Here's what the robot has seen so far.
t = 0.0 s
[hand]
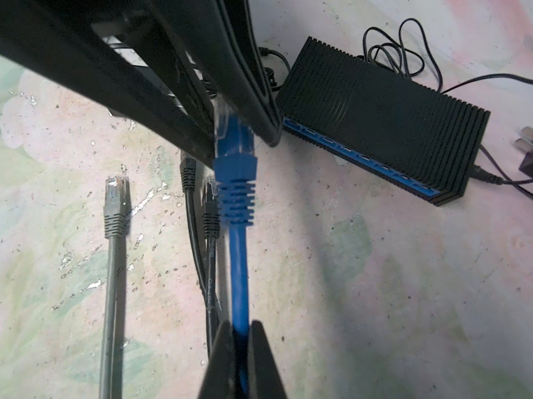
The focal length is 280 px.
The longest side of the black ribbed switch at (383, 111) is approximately 0.14 m.
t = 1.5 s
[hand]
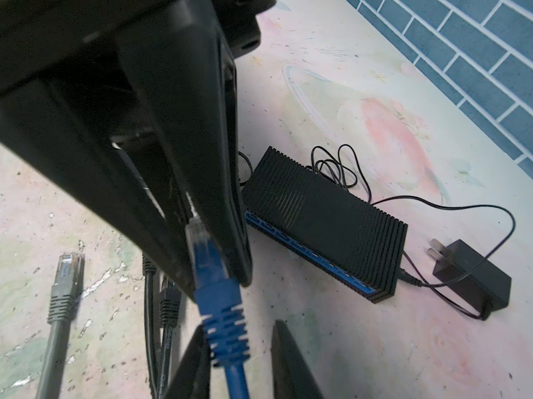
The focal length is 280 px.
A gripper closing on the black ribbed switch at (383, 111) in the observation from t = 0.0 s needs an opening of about 0.07 m.
